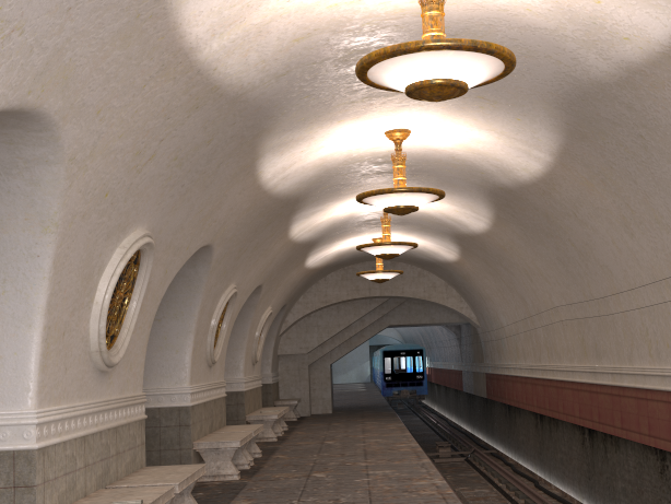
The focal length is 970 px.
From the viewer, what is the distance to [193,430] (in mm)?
12661

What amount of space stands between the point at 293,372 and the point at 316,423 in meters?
3.69

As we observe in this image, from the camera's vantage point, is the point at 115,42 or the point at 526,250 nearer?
the point at 115,42

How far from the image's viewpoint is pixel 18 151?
19.1 ft

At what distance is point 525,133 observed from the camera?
33.0 ft

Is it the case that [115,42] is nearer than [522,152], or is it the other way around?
[115,42]

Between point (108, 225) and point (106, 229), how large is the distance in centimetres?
3

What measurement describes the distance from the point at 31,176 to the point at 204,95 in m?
1.64

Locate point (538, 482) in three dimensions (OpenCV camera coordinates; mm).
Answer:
(3783, 4305, 17836)

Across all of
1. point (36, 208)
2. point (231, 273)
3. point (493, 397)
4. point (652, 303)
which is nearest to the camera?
point (36, 208)

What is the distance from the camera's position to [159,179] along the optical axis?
790cm

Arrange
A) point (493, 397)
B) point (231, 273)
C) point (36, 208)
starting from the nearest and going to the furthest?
1. point (36, 208)
2. point (231, 273)
3. point (493, 397)

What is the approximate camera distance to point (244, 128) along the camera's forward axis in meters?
8.64

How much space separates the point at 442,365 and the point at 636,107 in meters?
31.5

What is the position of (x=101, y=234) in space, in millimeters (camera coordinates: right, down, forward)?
(-1729, -128, 7285)

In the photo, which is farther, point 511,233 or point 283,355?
point 283,355

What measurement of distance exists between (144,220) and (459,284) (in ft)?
53.3

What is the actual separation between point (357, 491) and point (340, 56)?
5149 millimetres

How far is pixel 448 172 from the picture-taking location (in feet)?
42.6

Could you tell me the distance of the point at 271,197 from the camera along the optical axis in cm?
1200

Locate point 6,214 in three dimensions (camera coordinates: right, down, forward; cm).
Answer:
(-208, -23, 627)

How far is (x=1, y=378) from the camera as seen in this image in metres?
6.57

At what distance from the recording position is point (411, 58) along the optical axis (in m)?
5.73
